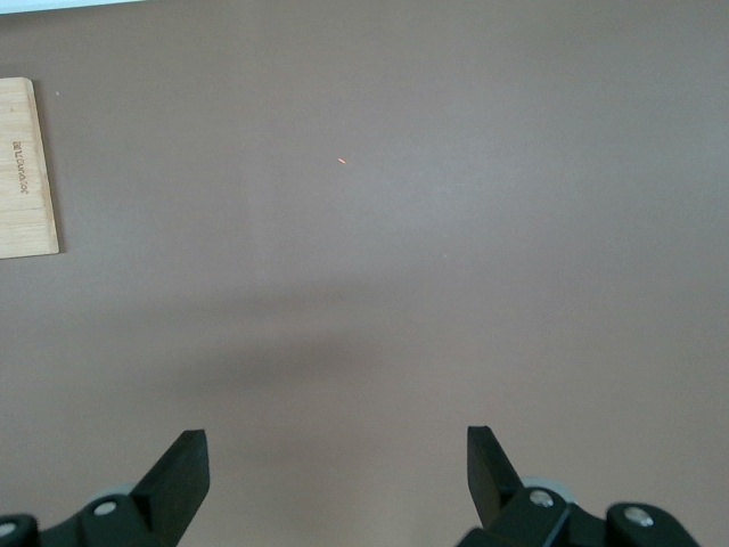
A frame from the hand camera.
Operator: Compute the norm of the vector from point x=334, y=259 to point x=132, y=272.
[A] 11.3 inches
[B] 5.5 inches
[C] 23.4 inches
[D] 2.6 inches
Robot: A
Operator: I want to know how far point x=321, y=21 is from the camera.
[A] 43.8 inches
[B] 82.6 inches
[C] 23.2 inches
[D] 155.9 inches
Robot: C
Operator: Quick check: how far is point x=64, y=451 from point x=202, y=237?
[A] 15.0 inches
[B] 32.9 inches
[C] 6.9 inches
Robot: A
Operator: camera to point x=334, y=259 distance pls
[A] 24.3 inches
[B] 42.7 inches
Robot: A
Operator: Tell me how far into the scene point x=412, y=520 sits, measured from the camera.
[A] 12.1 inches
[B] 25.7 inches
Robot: B
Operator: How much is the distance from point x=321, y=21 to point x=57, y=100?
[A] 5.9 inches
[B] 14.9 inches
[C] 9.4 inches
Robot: B
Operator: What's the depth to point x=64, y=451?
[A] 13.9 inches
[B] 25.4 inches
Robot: B
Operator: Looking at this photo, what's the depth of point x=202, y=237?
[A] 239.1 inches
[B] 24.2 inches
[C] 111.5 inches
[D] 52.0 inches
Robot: B
